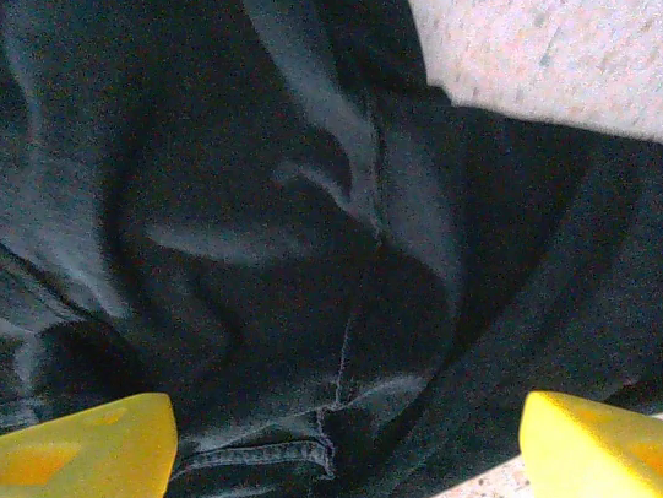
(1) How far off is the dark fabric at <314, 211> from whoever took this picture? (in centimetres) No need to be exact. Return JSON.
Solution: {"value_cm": 19}
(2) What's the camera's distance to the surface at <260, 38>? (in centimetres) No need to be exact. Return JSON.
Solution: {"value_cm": 19}
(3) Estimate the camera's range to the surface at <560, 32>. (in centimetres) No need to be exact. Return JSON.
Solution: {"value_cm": 20}
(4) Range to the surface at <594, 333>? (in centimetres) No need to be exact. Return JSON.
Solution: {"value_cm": 18}
